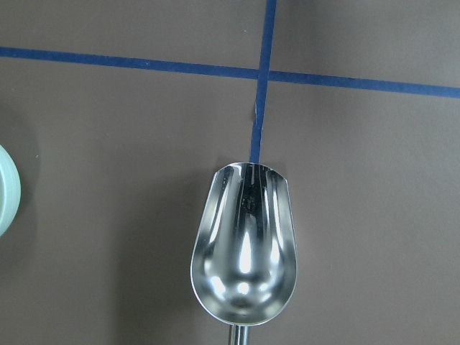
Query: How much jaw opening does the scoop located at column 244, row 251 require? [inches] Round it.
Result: Best guess: 4 inches.
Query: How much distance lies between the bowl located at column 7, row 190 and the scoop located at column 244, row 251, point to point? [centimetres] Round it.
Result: roughly 24 centimetres
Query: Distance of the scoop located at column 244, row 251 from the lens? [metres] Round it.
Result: Depth: 0.31 metres.
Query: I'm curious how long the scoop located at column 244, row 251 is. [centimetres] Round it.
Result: Estimated 15 centimetres.
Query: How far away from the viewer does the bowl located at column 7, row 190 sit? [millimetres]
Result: 324 millimetres or so.
